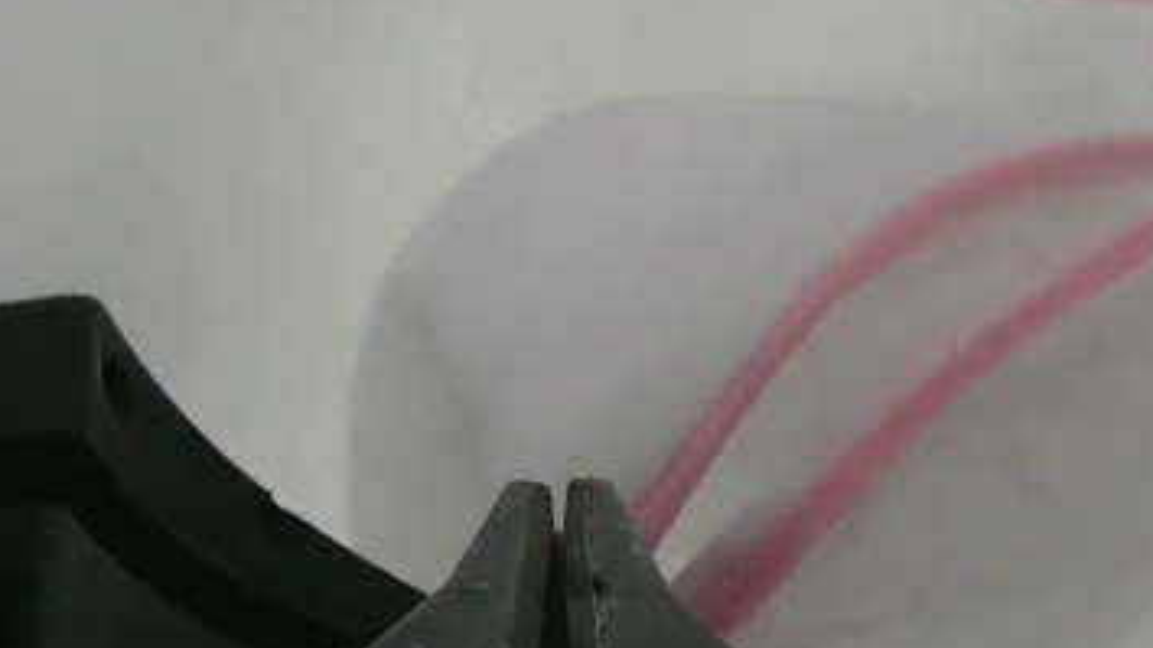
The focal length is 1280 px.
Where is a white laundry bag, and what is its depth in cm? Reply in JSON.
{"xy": [900, 366], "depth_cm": 34.9}
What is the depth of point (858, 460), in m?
0.347
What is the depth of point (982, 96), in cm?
35.9
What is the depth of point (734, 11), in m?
0.407
